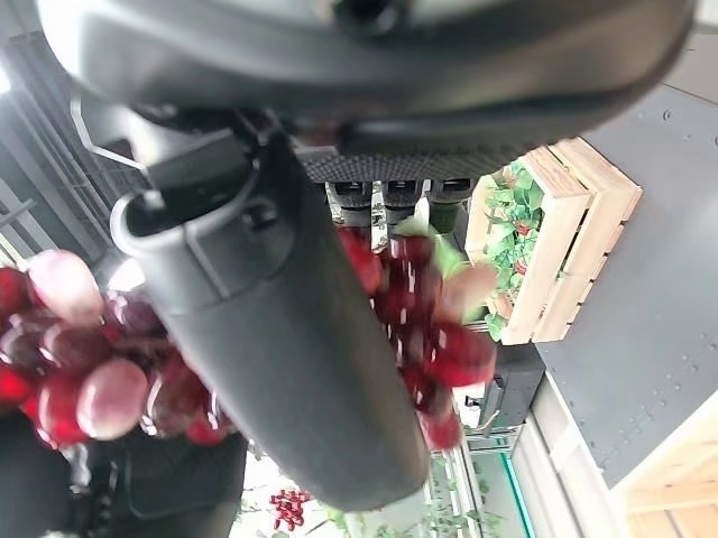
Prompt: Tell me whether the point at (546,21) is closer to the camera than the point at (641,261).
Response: Yes

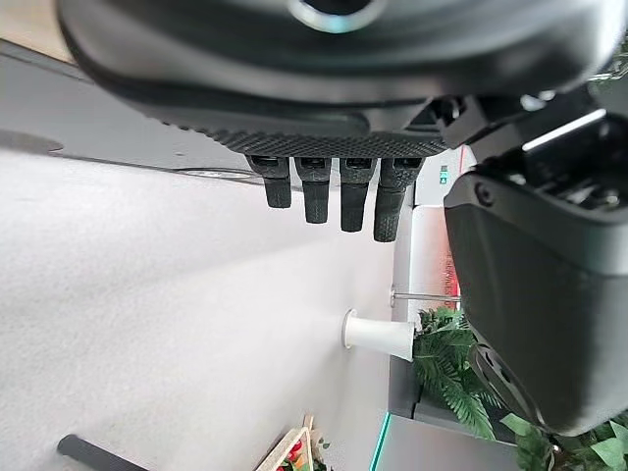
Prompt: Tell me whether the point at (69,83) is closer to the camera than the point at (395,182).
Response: No

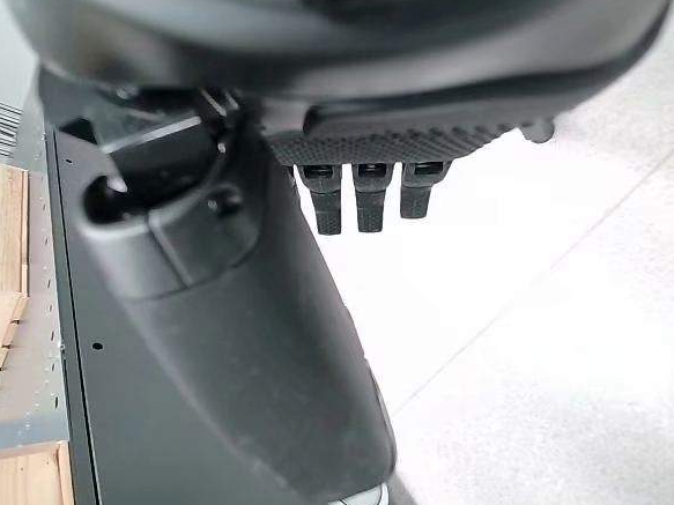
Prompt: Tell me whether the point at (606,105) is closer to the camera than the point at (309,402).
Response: No

